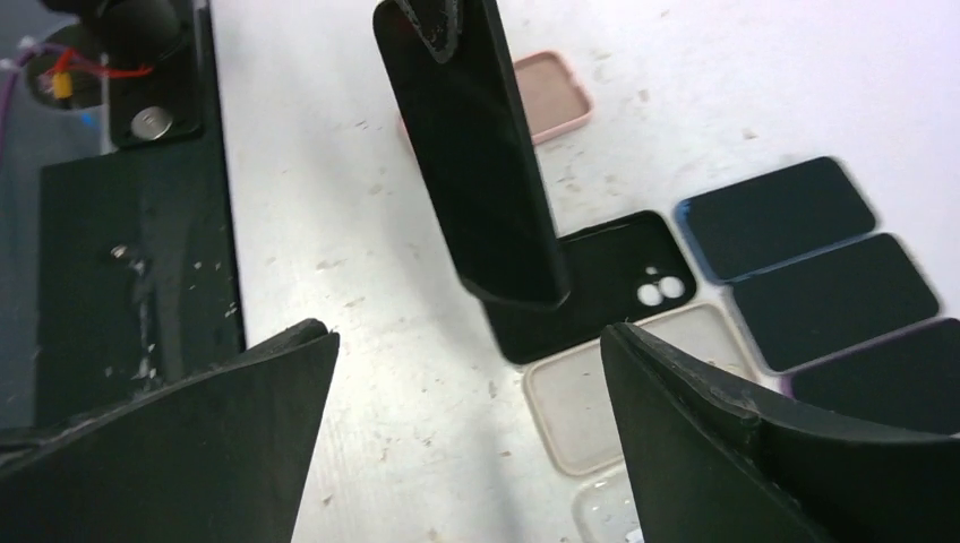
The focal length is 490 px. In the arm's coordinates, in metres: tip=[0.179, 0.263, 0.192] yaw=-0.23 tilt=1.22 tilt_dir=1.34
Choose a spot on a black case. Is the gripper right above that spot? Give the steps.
Black case: pixel (617, 267)
Spot straight below the gripper: (468, 396)
Offset right in the picture ≈ 0.109 m
Offset up in the picture ≈ 0.091 m
Picture right, in the arm's axes = (cos(yaw), sin(yaw)) = (cos(-0.23), sin(-0.23)) = (0.974, -0.228)
Picture up, in the arm's axes = (-sin(yaw), cos(yaw)) = (0.228, 0.974)
Move = offset right · picture right + offset up · picture up = 0.109 · (0.974, -0.228) + 0.091 · (0.228, 0.974) = (0.127, 0.064) m
New position = tip + move = (0.179, 0.263) + (0.127, 0.064) = (0.306, 0.327) m
Length of the move = √(0.127² + 0.064²) = 0.142 m
Lined up (within 0.02 m)? 0.142 ≥ 0.02, so no
